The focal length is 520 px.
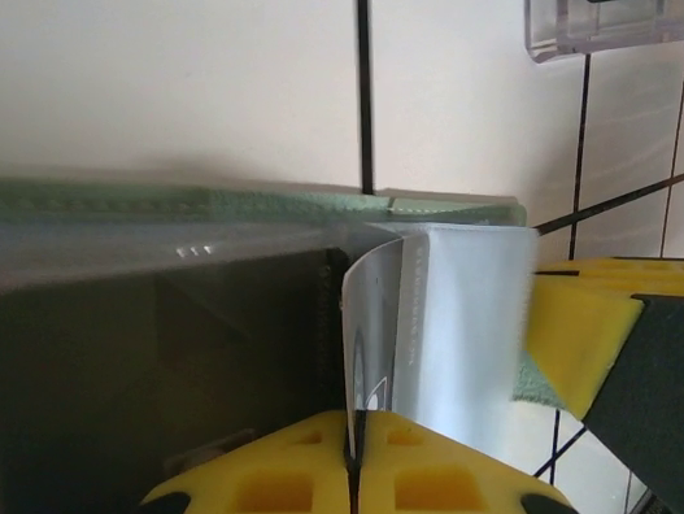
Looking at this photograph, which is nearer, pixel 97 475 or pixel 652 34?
pixel 97 475

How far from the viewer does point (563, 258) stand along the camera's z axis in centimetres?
17.8

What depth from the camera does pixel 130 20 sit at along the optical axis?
72 mm

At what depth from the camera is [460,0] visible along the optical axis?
0.117m

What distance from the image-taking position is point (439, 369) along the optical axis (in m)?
0.126

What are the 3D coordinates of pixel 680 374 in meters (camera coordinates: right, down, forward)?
(0.079, 0.028, 0.119)

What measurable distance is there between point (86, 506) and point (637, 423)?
0.397ft

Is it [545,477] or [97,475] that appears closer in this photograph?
[97,475]

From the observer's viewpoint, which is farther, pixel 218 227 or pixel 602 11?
pixel 602 11

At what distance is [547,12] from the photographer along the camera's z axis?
14.1 centimetres

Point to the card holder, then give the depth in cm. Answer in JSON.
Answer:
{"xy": [195, 201], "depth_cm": 8.4}

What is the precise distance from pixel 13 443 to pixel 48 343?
0.014 metres

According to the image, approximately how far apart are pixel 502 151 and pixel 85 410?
11.7cm

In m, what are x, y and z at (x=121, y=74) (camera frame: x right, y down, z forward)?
(-0.031, -0.026, 0.073)

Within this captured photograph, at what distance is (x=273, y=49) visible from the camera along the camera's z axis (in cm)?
8.8

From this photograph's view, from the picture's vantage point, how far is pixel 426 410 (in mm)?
127

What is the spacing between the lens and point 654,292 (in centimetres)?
13.0

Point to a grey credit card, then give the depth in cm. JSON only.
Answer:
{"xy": [373, 325], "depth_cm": 10.5}

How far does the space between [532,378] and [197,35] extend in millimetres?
128
